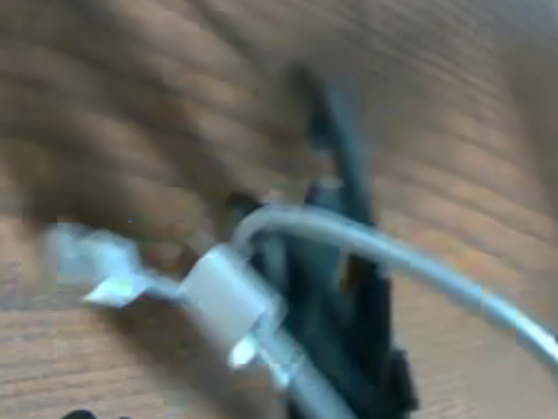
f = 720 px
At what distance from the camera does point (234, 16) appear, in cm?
21.0 cm.
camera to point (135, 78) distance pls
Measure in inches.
7.3 in.
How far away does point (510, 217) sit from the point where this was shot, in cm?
35.0 cm.
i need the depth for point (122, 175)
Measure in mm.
183 mm.
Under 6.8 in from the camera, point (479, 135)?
No.
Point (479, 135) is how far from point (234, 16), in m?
0.158 m.
